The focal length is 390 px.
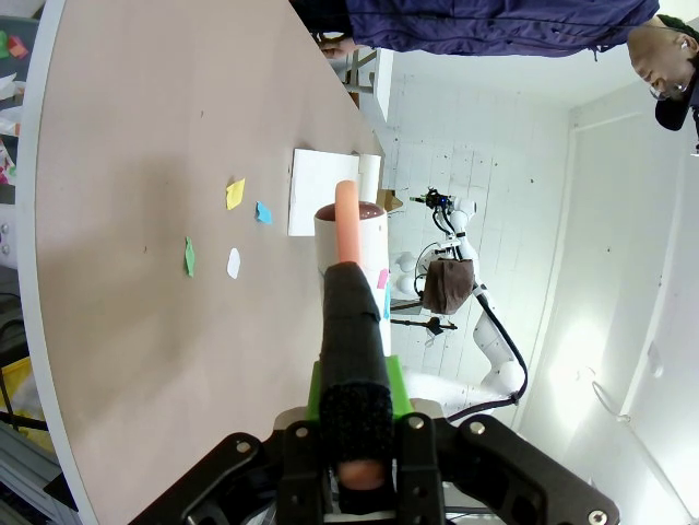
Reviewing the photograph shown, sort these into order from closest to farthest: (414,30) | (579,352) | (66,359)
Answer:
1. (66,359)
2. (414,30)
3. (579,352)

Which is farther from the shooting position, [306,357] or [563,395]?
[563,395]

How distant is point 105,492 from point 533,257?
4.370 meters

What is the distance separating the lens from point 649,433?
1.923 meters

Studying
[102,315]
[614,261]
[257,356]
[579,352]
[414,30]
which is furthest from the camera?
[579,352]

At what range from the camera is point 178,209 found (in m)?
0.220

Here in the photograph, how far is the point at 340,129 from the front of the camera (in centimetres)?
68.4

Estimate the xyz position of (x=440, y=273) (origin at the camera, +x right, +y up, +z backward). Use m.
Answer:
(0.234, 0.025, -1.084)

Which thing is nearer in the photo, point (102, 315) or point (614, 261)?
point (102, 315)

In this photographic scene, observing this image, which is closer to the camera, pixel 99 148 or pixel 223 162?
pixel 99 148

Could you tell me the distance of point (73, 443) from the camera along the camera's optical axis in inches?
5.50

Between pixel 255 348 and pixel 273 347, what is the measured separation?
0.070 m

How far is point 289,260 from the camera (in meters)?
0.486

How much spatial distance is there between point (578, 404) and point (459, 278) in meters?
2.747

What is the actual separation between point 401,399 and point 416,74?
14.418ft

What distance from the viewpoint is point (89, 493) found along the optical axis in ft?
0.482

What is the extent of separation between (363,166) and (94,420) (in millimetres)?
403

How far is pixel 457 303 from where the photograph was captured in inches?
42.23

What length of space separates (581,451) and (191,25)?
3.552 metres

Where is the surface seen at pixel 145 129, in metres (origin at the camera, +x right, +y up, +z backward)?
(-0.109, 0.079, -0.173)

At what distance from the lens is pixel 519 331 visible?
416.9 centimetres

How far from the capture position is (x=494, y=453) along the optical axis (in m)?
0.090

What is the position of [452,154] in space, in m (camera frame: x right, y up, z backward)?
(1.017, 1.359, -3.958)
